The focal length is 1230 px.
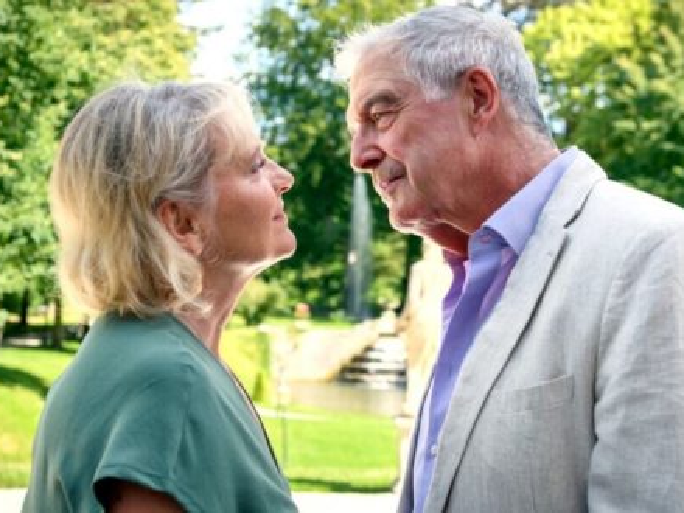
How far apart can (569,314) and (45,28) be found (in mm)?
15716

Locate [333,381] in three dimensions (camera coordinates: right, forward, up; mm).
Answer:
(-222, 32042, -3267)

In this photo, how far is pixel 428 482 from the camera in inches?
88.3

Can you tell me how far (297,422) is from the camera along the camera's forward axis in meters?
20.5

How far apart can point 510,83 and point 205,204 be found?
23.5 inches

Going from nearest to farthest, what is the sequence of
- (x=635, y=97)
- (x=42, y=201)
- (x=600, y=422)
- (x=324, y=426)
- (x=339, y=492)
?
(x=600, y=422) → (x=339, y=492) → (x=42, y=201) → (x=324, y=426) → (x=635, y=97)

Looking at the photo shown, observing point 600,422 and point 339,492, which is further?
point 339,492

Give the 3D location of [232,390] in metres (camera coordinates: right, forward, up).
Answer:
(-0.18, 1.99, -0.22)

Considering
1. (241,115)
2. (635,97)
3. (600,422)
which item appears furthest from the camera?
(635,97)

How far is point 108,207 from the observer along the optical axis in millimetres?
2091

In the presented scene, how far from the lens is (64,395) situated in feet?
6.49

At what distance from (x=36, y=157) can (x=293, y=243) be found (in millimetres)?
15209

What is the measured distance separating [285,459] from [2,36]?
22.6ft

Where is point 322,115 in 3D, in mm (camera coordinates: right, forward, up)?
(-537, 34018, 3898)

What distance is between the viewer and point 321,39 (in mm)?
32893

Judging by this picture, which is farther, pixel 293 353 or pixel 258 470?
pixel 293 353

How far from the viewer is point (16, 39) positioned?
637 inches

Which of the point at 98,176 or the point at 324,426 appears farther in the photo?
the point at 324,426

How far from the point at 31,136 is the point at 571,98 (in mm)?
15795

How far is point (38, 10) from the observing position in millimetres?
16602

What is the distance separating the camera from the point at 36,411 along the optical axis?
17419 millimetres

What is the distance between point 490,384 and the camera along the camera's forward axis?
6.43ft

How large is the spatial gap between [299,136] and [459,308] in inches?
1260
